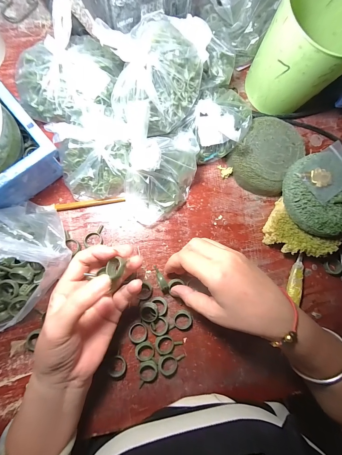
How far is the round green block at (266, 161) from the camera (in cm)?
31.1
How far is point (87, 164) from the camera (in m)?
0.250
